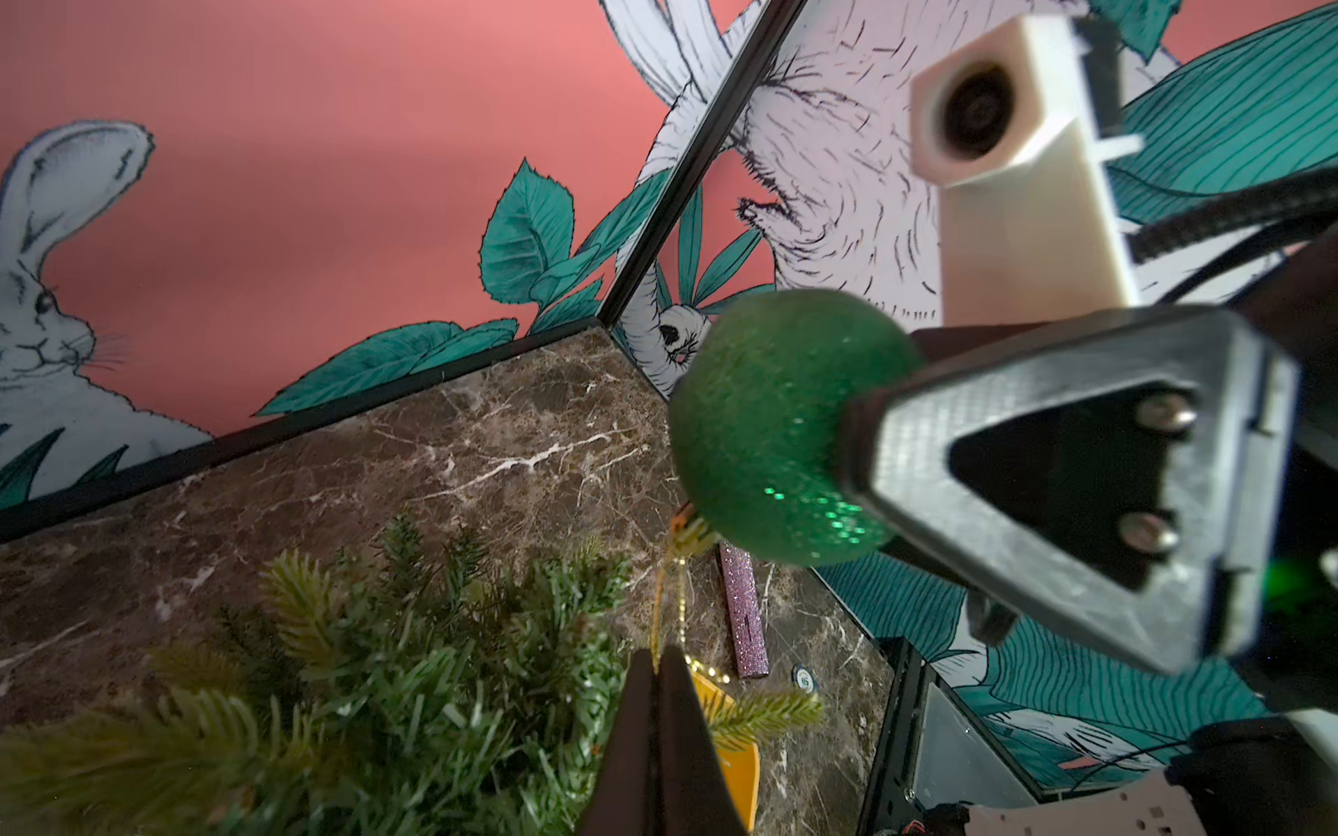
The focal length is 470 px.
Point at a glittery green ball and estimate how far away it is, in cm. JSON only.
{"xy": [801, 350], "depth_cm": 8.3}
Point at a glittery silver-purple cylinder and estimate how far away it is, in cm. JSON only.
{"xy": [741, 582], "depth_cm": 62.2}
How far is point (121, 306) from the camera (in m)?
0.335
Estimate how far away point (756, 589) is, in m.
0.668
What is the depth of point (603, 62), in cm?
48.0
